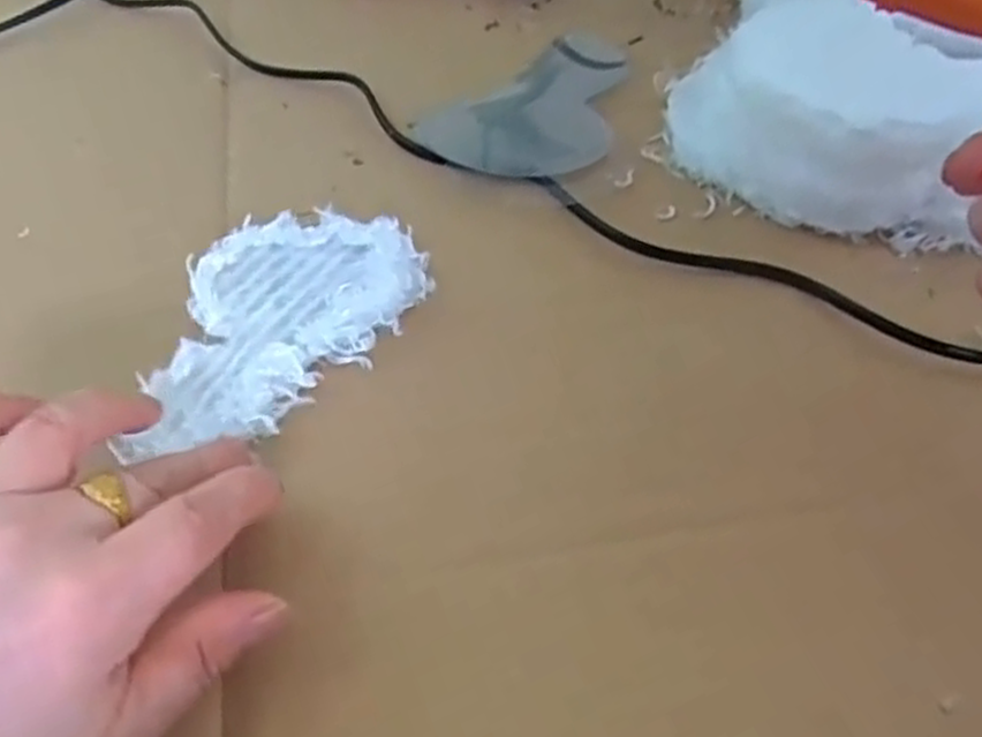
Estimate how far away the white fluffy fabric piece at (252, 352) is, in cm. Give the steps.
Endpoints: (109, 443), (408, 228)
Actual size ≈ 13.6 cm
Size in pixels = √((408 − 109)² + (443 − 228)²) = 368 px
Focal length ≈ 920 px
Distance from the camera = focal length × actual size ÷ size in pixels = 920 × 13.6 ÷ 368 = 34.0 cm
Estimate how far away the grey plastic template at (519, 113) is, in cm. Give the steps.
Endpoints: (440, 155), (620, 49)
Actual size ≈ 9.6 cm
Size in pixels = √((620 − 440)² + (155 − 49)²) = 209 px
Distance from the camera = focal length × actual size ÷ size in pixels = 920 × 9.6 ÷ 209 = 42.3 cm
